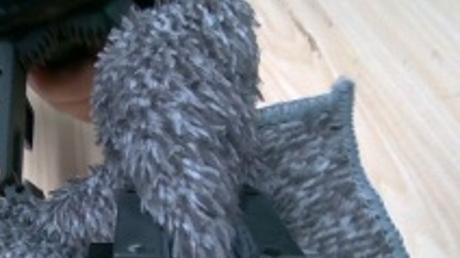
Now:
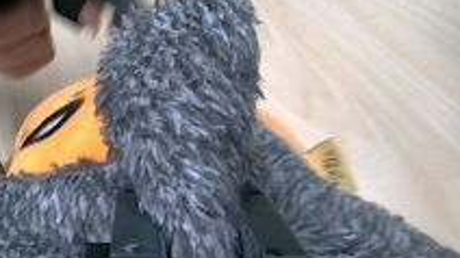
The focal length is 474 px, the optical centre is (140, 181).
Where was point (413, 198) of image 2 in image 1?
out of view
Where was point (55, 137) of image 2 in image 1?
hidden
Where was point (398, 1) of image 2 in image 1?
out of view
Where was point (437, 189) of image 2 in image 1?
out of view
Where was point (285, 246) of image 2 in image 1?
on the gripper
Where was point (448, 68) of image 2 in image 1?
out of view
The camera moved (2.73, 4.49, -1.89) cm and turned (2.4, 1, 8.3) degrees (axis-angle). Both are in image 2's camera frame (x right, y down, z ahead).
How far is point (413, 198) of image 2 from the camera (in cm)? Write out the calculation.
Match in image 1: out of view, so can't triangulate
Depth by eye ≈ 22.6 cm
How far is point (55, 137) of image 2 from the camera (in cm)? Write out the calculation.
Match in image 1: hidden, so can't triangulate
Depth by eye ≈ 16.5 cm
